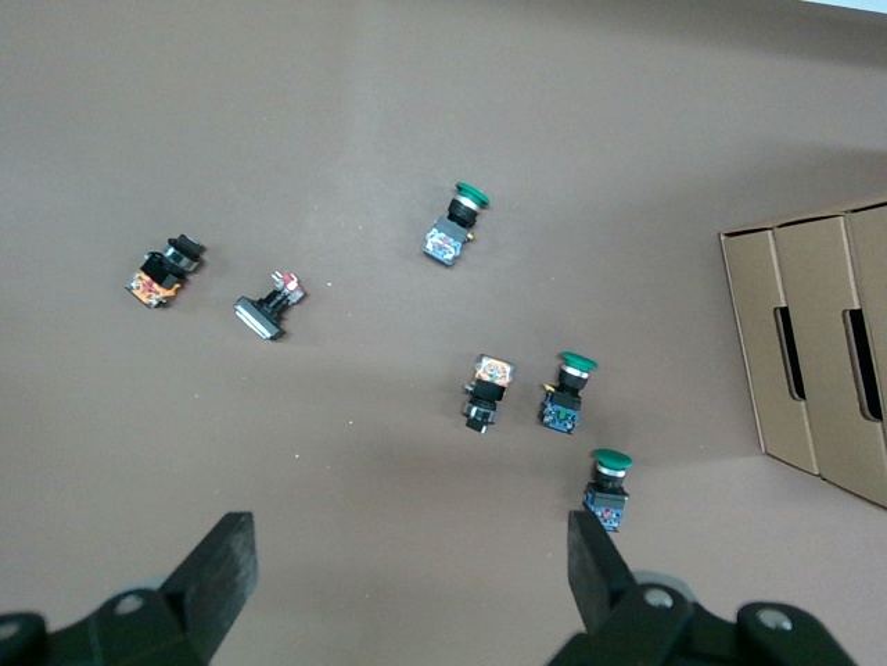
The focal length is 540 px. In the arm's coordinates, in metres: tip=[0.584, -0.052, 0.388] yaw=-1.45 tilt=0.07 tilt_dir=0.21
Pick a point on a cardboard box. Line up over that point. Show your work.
Cardboard box: at (808, 278)
Where the gripper would land: (435, 375)
Gap right in the image ≈ 0.311 m
Gap up in the image ≈ 0.090 m
Image right, in the arm's axes = (cos(yaw), sin(yaw)) = (cos(-1.45), sin(-1.45)) = (0.121, -0.993)
Image up, in the arm's axes = (-sin(yaw), cos(yaw)) = (0.993, 0.121)
Move = gap right × image right + gap up × image up = 0.311 × (0.121, -0.993) + 0.090 × (0.993, 0.121) = (0.127, -0.298) m
Goal = tip + move = (0.584, -0.052) + (0.127, -0.298) = (0.711, -0.350) m
Length of the move = √(0.127² + (-0.298)²) = 0.324 m
Lined up to begin with (within 0.02 m)? 0.324 ≥ 0.02, so no
